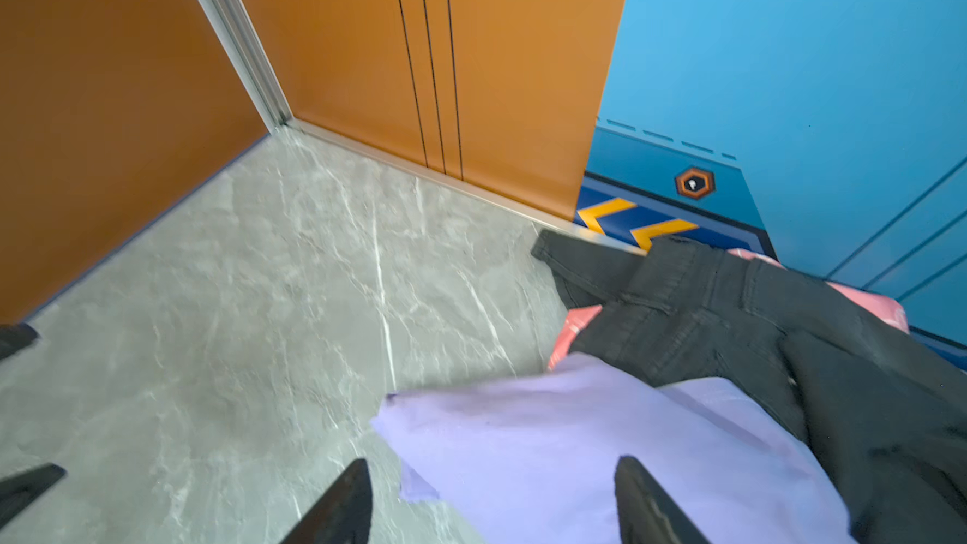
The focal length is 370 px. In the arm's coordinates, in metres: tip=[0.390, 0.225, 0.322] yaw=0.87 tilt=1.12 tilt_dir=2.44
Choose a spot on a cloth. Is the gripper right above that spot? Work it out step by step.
Cloth: pixel (915, 441)
Spot straight below the gripper: (493, 533)
Error right in the image ≈ 0.354 m
Error up in the image ≈ 0.054 m
Image right, in the arm's axes = (cos(yaw), sin(yaw)) = (cos(0.87), sin(0.87)) = (0.645, 0.764)
Image up, in the arm's axes = (-sin(yaw), cos(yaw)) = (-0.764, 0.645)
Move = error right × image right + error up × image up = 0.354 × (0.645, 0.764) + 0.054 × (-0.764, 0.645) = (0.187, 0.305) m
Target = tip + move = (0.390, 0.225) + (0.187, 0.305) = (0.577, 0.530) m
Distance to move = √(0.187² + 0.305²) = 0.358 m
Lined up (within 0.02 m)? 0.358 ≥ 0.02, so no
